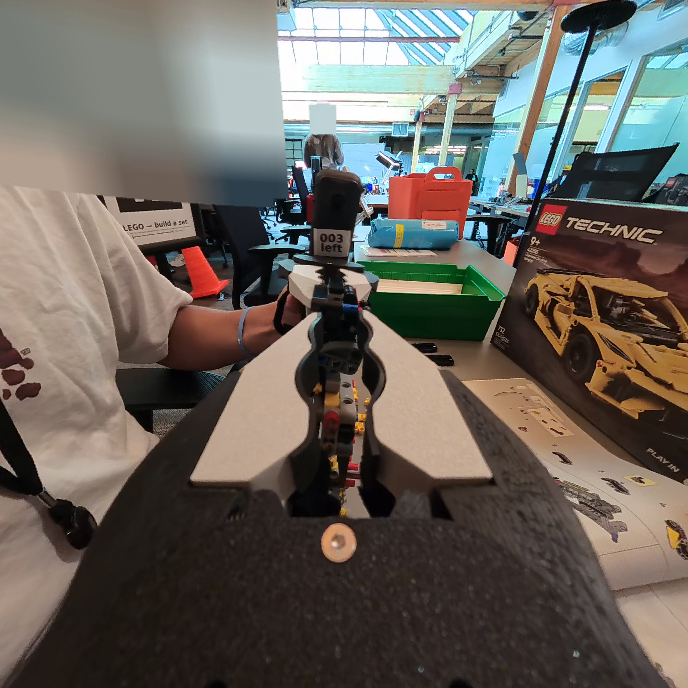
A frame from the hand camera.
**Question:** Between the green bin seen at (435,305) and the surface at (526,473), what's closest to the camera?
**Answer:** The nearer one is the surface at (526,473).

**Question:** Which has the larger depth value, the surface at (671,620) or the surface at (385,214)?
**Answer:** It's the surface at (385,214).

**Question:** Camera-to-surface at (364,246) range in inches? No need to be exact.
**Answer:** 52 in or so.

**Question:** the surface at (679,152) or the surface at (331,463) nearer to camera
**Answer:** The nearer one is the surface at (331,463).

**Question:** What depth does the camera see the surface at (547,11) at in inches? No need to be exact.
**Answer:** It's 162 in away.

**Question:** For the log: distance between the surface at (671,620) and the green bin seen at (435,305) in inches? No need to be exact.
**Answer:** About 17 in apart.

